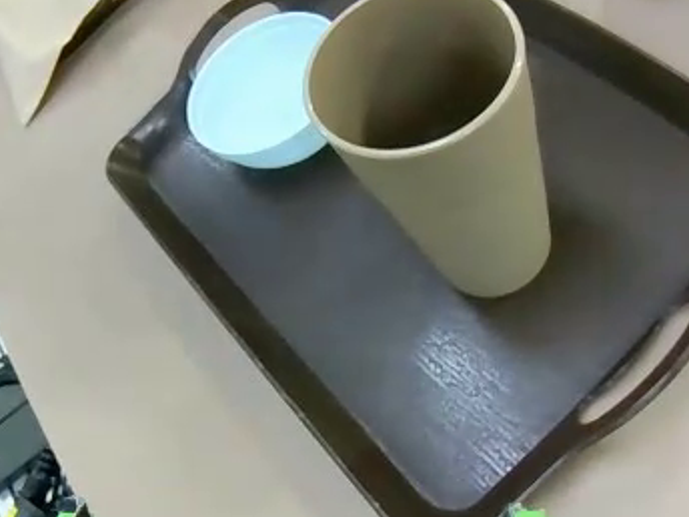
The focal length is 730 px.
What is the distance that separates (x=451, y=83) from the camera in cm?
32.5

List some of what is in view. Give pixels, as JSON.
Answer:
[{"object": "tan cup", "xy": [431, 123]}]

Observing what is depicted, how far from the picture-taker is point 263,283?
1.467 feet

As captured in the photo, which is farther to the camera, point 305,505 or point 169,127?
point 169,127

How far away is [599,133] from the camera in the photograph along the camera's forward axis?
40.4cm

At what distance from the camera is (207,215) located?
489mm

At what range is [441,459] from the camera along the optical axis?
360 millimetres

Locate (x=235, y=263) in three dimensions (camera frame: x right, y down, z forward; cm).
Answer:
(-7.0, 0.3, 46.3)

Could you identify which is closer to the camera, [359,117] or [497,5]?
[497,5]

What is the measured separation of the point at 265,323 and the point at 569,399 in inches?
7.26

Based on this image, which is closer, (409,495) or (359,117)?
(359,117)

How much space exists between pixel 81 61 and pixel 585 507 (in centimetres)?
57.1

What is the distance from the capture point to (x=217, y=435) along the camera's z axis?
1.373 ft

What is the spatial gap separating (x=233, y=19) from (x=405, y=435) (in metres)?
0.342

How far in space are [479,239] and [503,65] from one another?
0.250 ft

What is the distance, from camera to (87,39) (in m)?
0.651

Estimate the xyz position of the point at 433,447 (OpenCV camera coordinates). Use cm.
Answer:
(4.7, 9.7, 36.4)

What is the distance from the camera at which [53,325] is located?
51.1 cm
